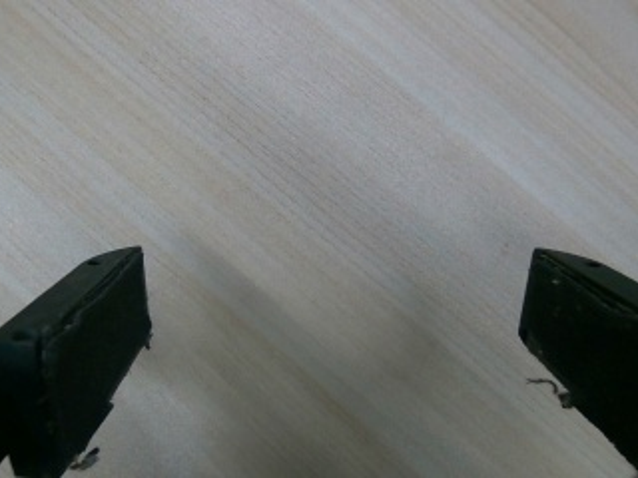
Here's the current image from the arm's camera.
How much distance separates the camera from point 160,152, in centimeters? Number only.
12.1
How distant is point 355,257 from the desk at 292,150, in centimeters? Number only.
3.6
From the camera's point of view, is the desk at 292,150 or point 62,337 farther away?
desk at 292,150
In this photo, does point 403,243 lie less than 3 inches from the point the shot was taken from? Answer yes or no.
No.
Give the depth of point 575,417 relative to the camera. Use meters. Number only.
0.124
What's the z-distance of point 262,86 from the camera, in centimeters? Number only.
12.6
